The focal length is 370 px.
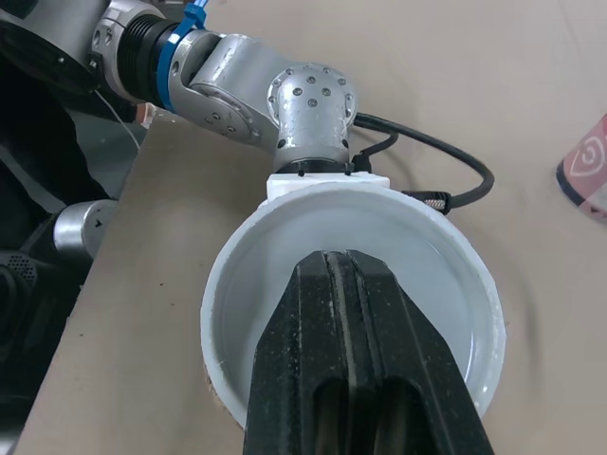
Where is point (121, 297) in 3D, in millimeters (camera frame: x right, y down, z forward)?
(-117, 45, 239)

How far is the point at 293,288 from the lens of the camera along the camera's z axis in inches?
2.80

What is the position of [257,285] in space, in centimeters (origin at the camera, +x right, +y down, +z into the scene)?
(-1.2, 1.5, 9.6)

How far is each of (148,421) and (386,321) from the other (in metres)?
0.194

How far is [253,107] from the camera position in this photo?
22.1 cm

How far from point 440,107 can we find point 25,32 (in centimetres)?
29.5

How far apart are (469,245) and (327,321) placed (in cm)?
4.8

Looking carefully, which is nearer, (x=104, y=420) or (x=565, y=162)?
(x=104, y=420)

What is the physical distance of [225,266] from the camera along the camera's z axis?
9.0 cm

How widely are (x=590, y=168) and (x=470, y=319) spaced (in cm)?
22.6

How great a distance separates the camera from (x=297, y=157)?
0.657 ft

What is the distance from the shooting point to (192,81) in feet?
0.747

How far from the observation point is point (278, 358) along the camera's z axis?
0.059 m

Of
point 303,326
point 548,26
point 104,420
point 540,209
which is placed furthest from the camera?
point 548,26

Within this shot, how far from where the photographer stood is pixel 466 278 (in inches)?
3.62

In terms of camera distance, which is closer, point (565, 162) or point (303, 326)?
point (303, 326)

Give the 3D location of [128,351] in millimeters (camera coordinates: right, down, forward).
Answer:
(-105, 74, 222)

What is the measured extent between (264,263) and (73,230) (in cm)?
35.3

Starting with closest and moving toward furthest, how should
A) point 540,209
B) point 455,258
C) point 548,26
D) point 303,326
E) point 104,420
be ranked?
1. point 303,326
2. point 455,258
3. point 104,420
4. point 540,209
5. point 548,26

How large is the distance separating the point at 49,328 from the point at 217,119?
0.798 ft

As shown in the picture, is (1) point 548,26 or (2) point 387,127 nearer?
(2) point 387,127

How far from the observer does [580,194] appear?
257 millimetres

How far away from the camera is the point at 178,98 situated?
0.237 m
